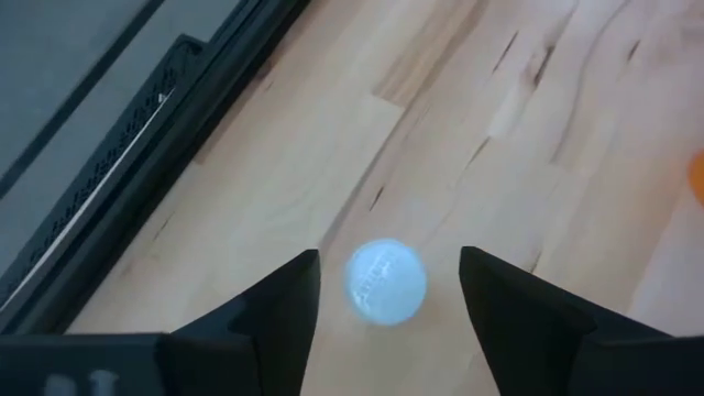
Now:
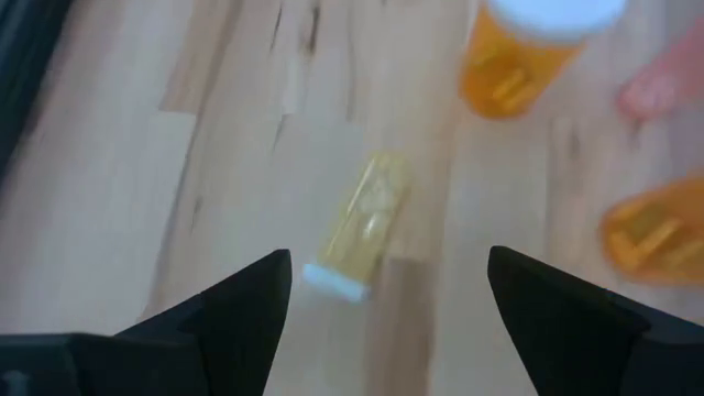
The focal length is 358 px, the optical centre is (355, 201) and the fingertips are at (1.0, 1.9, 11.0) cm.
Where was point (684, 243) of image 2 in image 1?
out of view
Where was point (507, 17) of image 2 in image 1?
out of view
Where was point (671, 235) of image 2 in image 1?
out of view
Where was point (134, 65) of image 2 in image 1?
[363, 47]
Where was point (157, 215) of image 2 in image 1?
[341, 186]
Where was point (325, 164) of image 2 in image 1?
[516, 197]
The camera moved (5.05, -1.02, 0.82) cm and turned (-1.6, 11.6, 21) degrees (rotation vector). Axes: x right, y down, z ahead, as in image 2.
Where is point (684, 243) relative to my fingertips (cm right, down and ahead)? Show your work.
Match in image 1: out of view, so can't triangulate
Depth by eye ≈ 14.4 cm
Right of the camera ≈ 13.4 cm
Down from the camera ≈ 1.7 cm
From the fingertips = (right, down, depth) − fingertips = (13.4, 1.7, 14.4) − (1.0, 1.9, 11.0) = (12.4, -0.2, 3.4) cm
Between the fingers? no
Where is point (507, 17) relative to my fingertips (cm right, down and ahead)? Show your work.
Match in image 1: out of view, so can't triangulate
Depth by eye ≈ 11.2 cm
Right of the camera = (x − centre x) × depth / focal length = (507 − 355) × 11.2 / 358 = 4.8 cm
Down from the camera = (y − centre y) × depth / focal length = (17 − 201) × 11.2 / 358 = -5.8 cm
From the fingertips = (right, down, depth) − fingertips = (4.8, -5.8, 11.2) − (1.0, 1.9, 11.0) = (3.8, -7.7, 0.2) cm
Between the fingers? no
